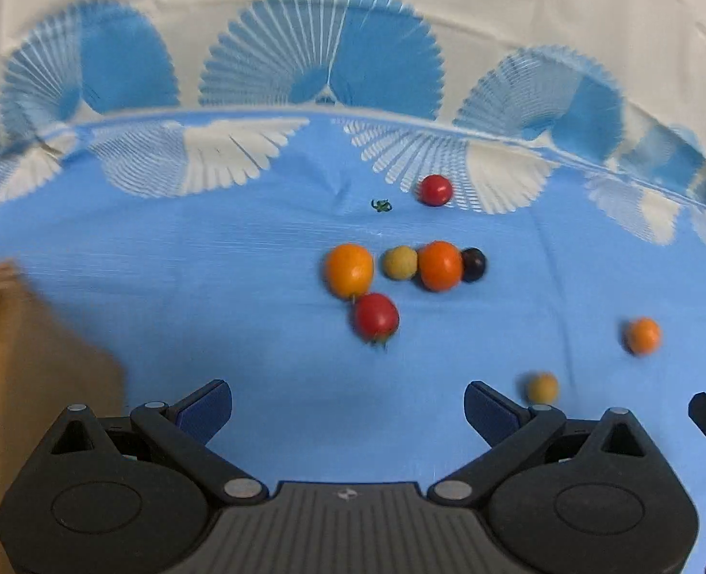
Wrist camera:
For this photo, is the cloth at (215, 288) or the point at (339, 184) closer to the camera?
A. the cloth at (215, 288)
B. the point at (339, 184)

A.

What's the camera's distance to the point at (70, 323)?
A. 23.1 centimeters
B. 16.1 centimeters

A.

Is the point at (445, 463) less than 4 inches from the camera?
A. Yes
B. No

B.

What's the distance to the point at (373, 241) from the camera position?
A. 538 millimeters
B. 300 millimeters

B.

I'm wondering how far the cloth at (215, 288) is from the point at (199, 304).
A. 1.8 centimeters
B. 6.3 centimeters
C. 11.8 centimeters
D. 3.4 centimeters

A.

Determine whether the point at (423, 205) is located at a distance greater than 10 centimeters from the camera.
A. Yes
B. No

A.

